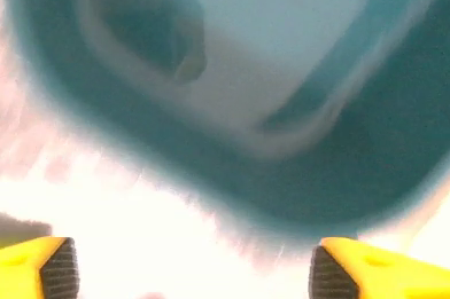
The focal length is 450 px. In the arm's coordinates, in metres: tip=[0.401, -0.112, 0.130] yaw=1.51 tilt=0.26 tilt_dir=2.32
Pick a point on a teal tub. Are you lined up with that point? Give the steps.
Teal tub: at (38, 45)
Where the gripper would land: (158, 138)
Gap right in the image ≈ -0.035 m
Gap up in the image ≈ 0.038 m
Image right, in the arm's axes = (cos(yaw), sin(yaw)) = (cos(1.51), sin(1.51)) = (0.061, 0.998)
Image up, in the arm's axes = (-sin(yaw), cos(yaw)) = (-0.998, 0.061)
Move = gap right × image right + gap up × image up = -0.035 × (0.061, 0.998) + 0.038 × (-0.998, 0.061) = (-0.040, -0.033) m
New position = tip + move = (0.401, -0.112) + (-0.040, -0.033) = (0.361, -0.145) m
Distance to move = √((-0.040)² + (-0.033)²) = 0.052 m
Lined up (within 0.02 m)? 0.052 ≥ 0.02, so no
